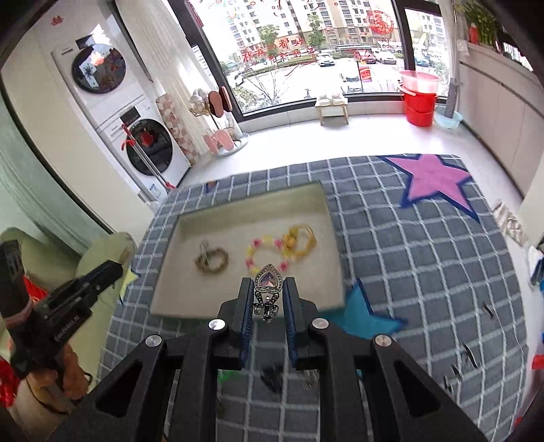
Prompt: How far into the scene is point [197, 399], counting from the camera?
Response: Estimated at 4.0 centimetres.

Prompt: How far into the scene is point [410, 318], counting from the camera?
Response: Estimated at 18.8 centimetres.

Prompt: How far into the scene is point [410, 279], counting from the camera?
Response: Estimated at 21.6 centimetres.

